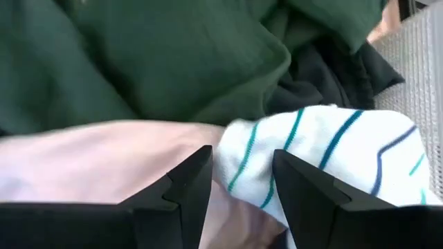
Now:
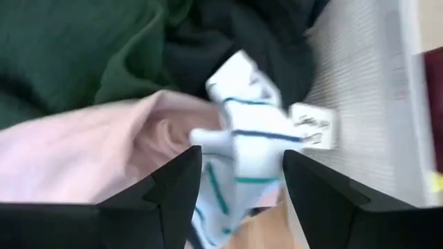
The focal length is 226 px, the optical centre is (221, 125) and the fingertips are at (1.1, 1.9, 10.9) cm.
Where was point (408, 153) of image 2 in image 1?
out of view
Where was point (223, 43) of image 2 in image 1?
[318, 95]
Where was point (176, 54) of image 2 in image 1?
[279, 95]
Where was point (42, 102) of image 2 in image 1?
[140, 105]
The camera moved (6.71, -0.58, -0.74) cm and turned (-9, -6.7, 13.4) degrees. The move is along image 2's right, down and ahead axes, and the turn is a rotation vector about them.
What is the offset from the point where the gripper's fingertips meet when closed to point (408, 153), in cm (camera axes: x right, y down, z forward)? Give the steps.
Match in image 1: out of view, so can't triangulate
Depth ≈ 14.0 cm
Right of the camera ≈ 11.8 cm
Down from the camera ≈ 1.8 cm
Offset = (right, down, depth) - fingertips = (11.8, 1.8, 14.0) - (1.1, 1.9, 10.9) = (10.7, -0.1, 3.1) cm
Is that point where the fingertips would close? no
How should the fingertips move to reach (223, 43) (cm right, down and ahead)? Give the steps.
Match in image 1: (318, 95)
Lens distortion: small
Without the rotation = (318, 95) rotated by (9, 6.7, -13.4) degrees = (341, 27)
Parallax in x = 341 - 223 = 118 px
Pixels from centre = 341 - 221 = 120 px
Depth = (focal length · move right - pixels from centre · move ahead) / parallax = (226 · 6.71 - 120 · (-0.74)) / 118 = (1516.46 - (-88.8)) / 118 = 1605.26 / 118 = 13.6 cm
Right of the camera = (x - centre x) · depth / focal length = (223 - 221) · 13.6 / 226 = 0.1 cm
Down from the camera = (y - centre y) · depth / focal length = (43 - 125) · 13.6 / 226 = -4.9 cm
Offset = (right, down, depth) - fingertips = (0.1, -4.9, 13.6) - (1.1, 1.9, 10.9) = (-1.0, -6.8, 2.7) cm
Is that point where the fingertips would close? no
